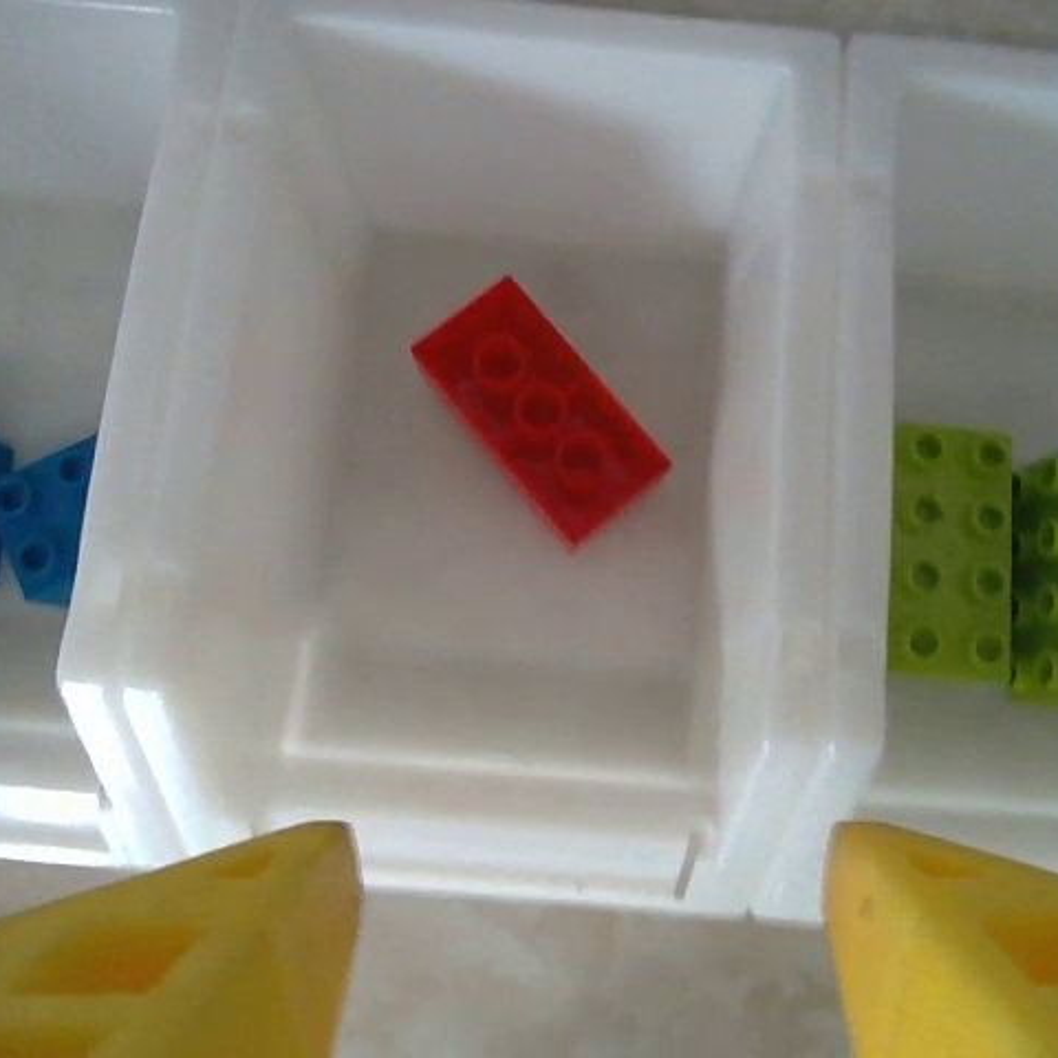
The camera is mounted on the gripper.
Operator: Given the location of the red lego seen at (547, 417), what camera-frame translation (left/right, up/down, forward/back) would bring the lime green brick seen at (948, 596) to it?
Robot: left by 9.7 centimeters / up by 4.4 centimeters / forward by 0.7 centimeters
Operator: Would the gripper, opening to 7 centimeters, be too small for the red lego seen at (547, 417)? True or false?
Robot: false
